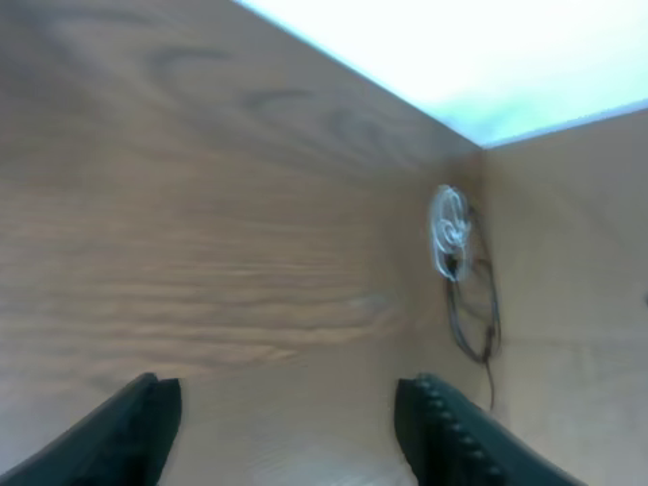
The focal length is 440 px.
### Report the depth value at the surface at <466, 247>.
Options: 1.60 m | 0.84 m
0.84 m

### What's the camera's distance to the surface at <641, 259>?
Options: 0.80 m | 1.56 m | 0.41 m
0.80 m

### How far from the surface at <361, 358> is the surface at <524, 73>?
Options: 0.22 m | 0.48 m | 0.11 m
0.48 m

